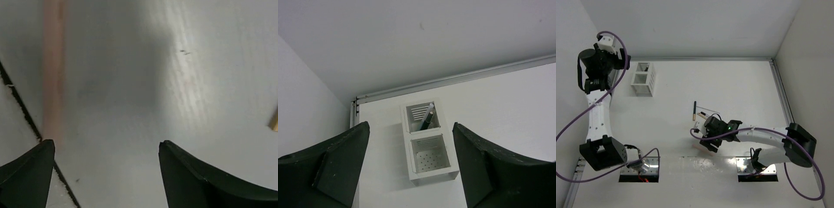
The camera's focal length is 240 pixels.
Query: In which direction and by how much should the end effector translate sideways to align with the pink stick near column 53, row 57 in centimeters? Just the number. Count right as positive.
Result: -3.7
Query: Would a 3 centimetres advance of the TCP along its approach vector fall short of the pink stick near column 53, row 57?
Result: yes
